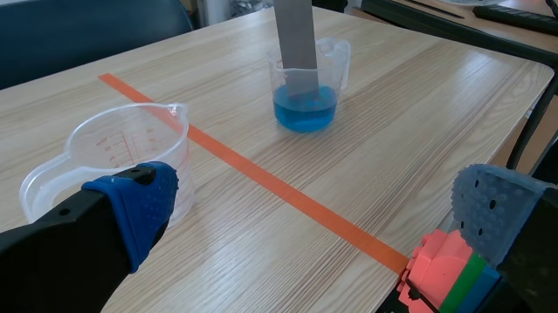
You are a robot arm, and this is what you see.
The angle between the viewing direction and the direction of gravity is 52 degrees.
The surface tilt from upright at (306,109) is 8 degrees.
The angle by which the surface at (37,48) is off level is 77 degrees.
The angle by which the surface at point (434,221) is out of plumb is 90 degrees.
